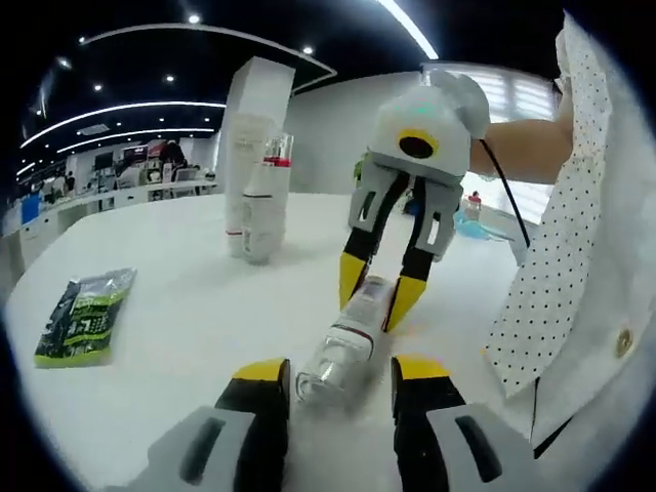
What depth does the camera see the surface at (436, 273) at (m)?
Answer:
0.310 m
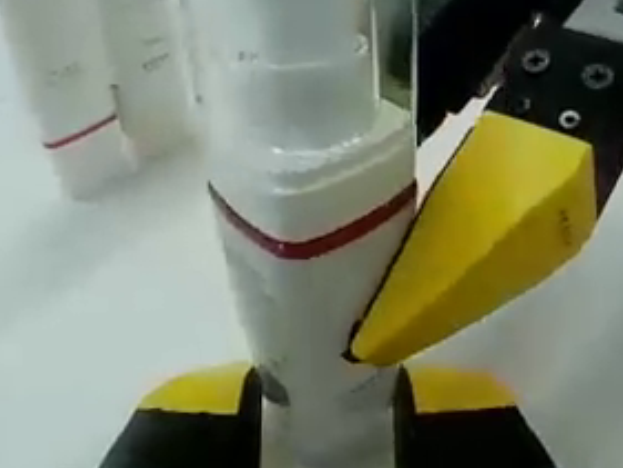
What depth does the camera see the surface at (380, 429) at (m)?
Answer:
0.114 m
